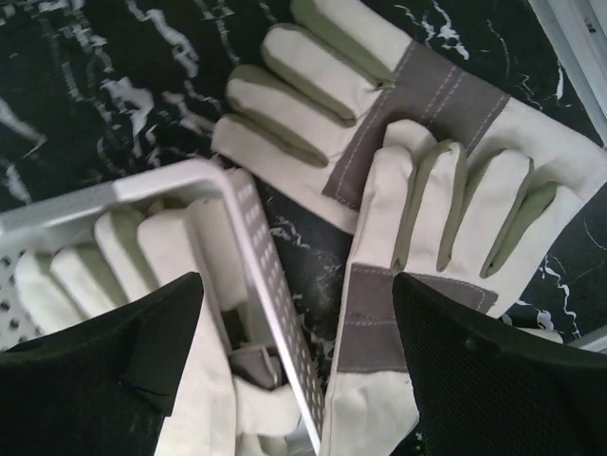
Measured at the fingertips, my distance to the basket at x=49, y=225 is 18 cm.
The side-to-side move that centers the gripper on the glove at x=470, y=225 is 12 cm to the right.
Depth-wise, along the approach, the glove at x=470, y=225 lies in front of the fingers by 9 cm.
